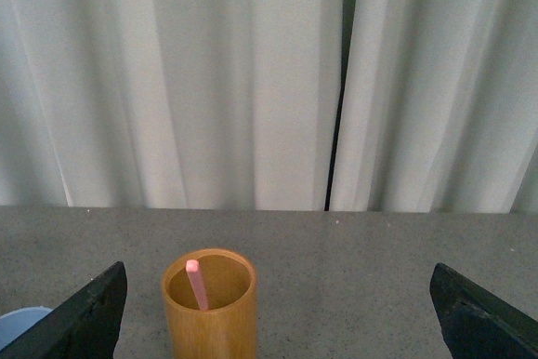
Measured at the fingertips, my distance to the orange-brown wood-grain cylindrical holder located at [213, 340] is 9 inches.
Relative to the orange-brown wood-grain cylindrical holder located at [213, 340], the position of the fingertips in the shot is higher.
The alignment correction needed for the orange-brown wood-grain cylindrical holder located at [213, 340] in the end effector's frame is 1 inch left and 7 inches down.
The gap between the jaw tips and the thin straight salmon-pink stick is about 5 inches.
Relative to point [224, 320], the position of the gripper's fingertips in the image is higher.
